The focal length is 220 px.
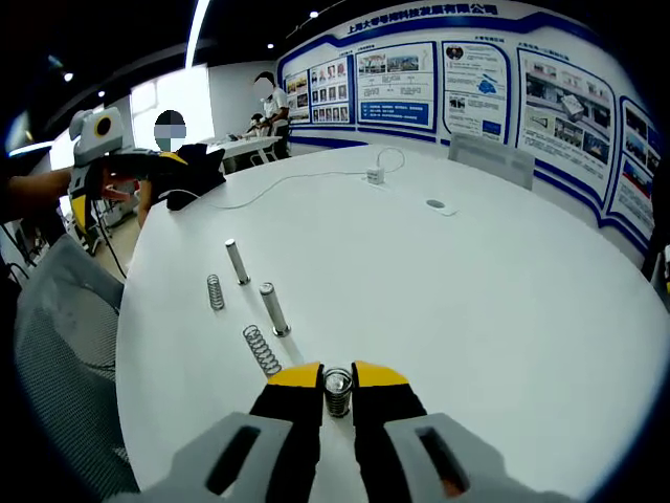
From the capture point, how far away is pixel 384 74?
184.0 centimetres

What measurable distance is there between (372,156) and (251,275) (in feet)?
2.458

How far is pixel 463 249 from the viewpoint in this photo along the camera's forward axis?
0.290 meters

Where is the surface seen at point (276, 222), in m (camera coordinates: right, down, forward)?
(-0.108, -0.064, 0.372)

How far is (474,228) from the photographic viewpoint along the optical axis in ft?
1.112

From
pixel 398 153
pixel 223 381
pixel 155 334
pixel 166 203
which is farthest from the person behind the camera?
pixel 398 153

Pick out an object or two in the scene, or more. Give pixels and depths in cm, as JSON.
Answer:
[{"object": "spring", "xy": [337, 392], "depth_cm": 9.8}]

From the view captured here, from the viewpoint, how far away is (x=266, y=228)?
35.5cm

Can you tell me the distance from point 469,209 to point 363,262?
0.306 metres

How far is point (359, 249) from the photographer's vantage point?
0.297 m

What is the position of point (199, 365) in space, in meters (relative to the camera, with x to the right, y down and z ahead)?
(-0.130, 0.098, 0.159)

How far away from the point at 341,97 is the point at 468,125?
185.4cm

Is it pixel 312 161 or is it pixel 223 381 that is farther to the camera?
pixel 312 161

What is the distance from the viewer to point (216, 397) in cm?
13.6

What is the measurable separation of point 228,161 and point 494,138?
299.5 cm

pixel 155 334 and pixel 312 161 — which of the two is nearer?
pixel 155 334

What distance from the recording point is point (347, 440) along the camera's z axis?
11.5cm

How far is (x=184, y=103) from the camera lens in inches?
102.99
